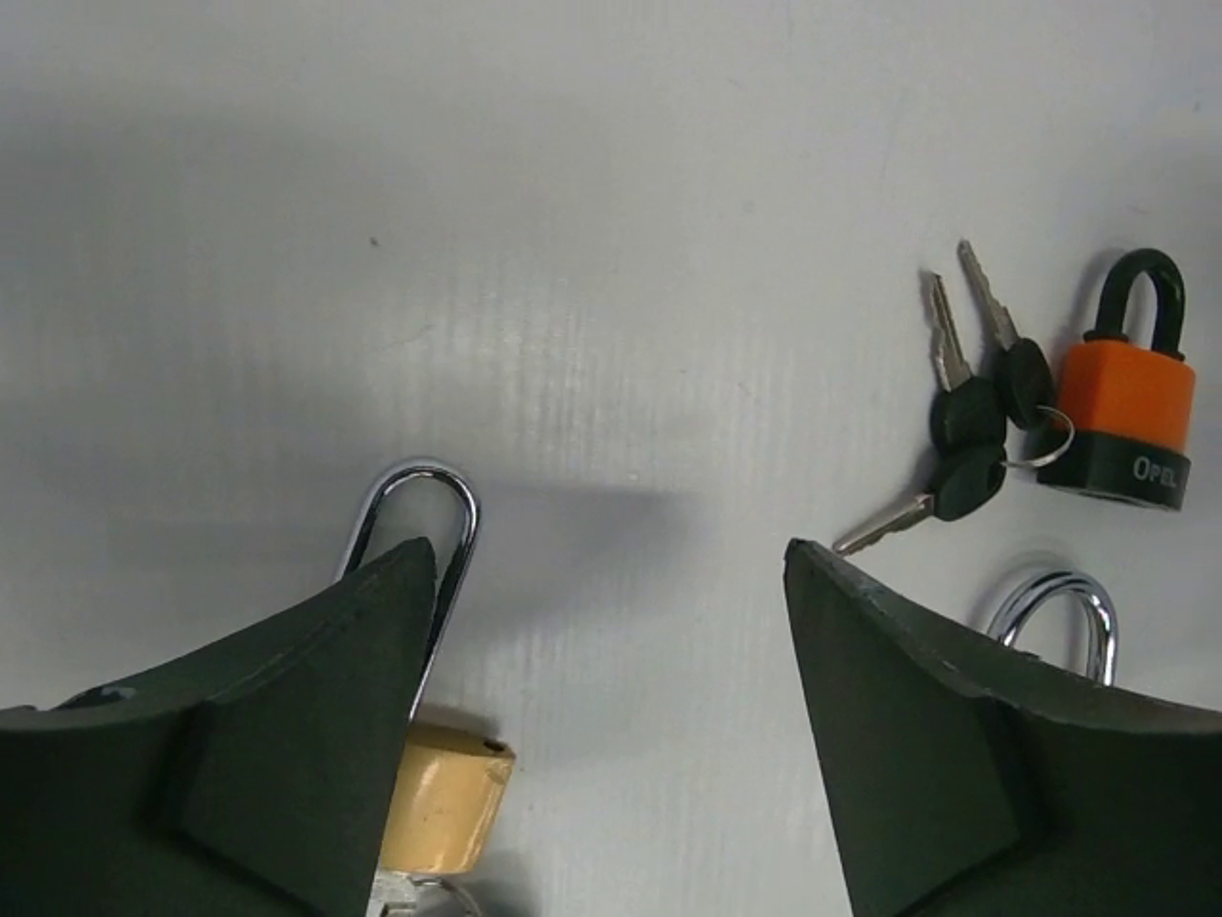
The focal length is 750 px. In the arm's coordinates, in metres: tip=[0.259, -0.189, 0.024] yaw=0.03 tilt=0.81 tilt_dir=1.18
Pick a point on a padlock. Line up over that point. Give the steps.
Padlock: pixel (1127, 396)
Where the gripper would land: (578, 537)
Error right in the picture ≈ 0.151 m
Error up in the picture ≈ 0.028 m
Picture right, in the arm's axes = (cos(yaw), sin(yaw)) = (cos(0.03), sin(0.03)) = (1.000, 0.030)
Picture up, in the arm's axes = (-sin(yaw), cos(yaw)) = (-0.030, 1.000)
Move = error right · picture right + error up · picture up = 0.151 · (1.000, 0.030) + 0.028 · (-0.030, 1.000) = (0.150, 0.033) m
Target = tip + move = (0.259, -0.189) + (0.150, 0.033) = (0.409, -0.156) m
Length of the move = √(0.150² + 0.033²) = 0.154 m
Lined up before moving (within 0.02 m)? 0.154 ≥ 0.02, so no
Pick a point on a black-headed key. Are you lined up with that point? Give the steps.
Black-headed key: pixel (969, 476)
Where the gripper would land: (578, 537)
Error right in the picture ≈ 0.103 m
Error up in the picture ≈ 0.009 m
Picture right, in the arm's axes = (cos(yaw), sin(yaw)) = (cos(0.03), sin(0.03)) = (1.000, 0.030)
Picture up, in the arm's axes = (-sin(yaw), cos(yaw)) = (-0.030, 1.000)
Move = error right · picture right + error up · picture up = 0.103 · (1.000, 0.030) + 0.009 · (-0.030, 1.000) = (0.103, 0.012) m
Target = tip + move = (0.259, -0.189) + (0.103, 0.012) = (0.362, -0.177) m
Length of the move = √(0.103² + 0.012²) = 0.104 m
Lined up (within 0.02 m)? 0.104 ≥ 0.02, so no
